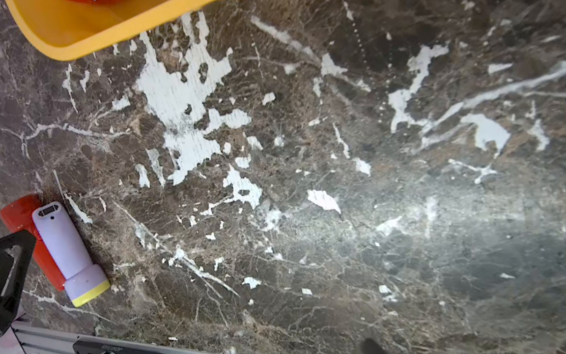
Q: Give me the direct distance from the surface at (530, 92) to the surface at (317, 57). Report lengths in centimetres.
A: Estimated: 12.2cm.
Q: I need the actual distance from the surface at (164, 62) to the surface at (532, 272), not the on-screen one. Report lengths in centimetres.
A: My estimate is 30.0cm.
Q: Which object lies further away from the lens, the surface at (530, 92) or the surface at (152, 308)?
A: It's the surface at (152, 308).
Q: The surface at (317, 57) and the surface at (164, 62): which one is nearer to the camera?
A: The surface at (317, 57) sits closer.
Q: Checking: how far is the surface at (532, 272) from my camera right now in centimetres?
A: About 21.3cm from the camera.
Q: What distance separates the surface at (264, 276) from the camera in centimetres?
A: That's 28.9cm.
